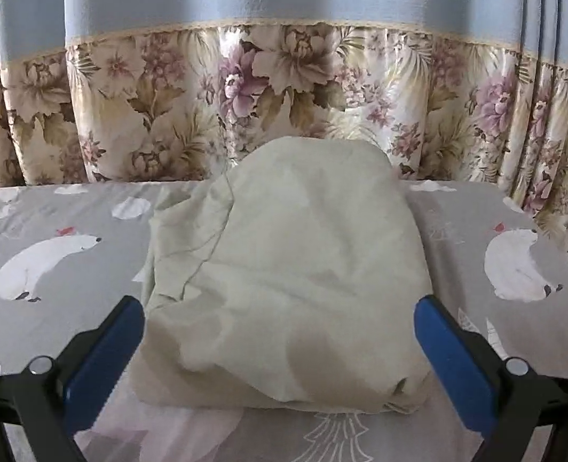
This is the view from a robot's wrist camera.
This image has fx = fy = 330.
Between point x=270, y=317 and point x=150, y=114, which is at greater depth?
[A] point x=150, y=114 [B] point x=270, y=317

A

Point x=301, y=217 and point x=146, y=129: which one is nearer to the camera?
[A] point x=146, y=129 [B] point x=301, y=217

B

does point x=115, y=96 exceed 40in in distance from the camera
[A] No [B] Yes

A

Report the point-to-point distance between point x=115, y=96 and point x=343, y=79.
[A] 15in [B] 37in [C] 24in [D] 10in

A

